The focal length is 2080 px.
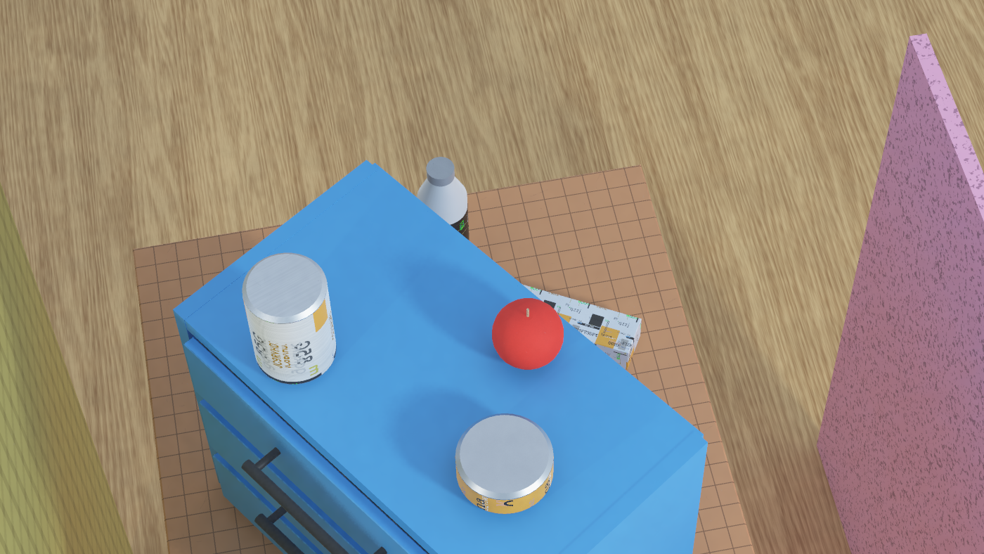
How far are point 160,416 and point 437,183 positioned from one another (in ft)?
1.287

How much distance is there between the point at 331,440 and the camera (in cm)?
184.6

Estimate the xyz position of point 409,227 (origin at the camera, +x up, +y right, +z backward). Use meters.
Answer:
(0.047, -0.078, -1.974)

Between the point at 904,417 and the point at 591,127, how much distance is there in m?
1.006

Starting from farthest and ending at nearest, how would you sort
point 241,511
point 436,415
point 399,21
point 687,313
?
point 399,21
point 687,313
point 241,511
point 436,415

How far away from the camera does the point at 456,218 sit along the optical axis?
2258 millimetres

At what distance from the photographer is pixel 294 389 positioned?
1876 mm

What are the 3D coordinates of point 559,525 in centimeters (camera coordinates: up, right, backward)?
(-21.4, 5.8, -179.5)

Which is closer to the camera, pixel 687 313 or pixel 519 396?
pixel 519 396

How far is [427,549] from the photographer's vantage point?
1.796m

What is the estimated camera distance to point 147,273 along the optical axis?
7.726 feet

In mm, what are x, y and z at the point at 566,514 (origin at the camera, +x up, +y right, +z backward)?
(-206, 65, -1800)

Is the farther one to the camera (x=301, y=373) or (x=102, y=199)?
(x=102, y=199)

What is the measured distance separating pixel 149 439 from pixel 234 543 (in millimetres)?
1016

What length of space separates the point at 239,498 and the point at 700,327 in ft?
4.144

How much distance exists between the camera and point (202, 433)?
7.339ft

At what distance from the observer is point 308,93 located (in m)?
3.518

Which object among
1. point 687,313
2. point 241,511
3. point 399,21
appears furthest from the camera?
point 399,21

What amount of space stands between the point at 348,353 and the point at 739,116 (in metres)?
1.703

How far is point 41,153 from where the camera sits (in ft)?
11.338

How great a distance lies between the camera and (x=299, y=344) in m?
1.821

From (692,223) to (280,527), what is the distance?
142.1 cm
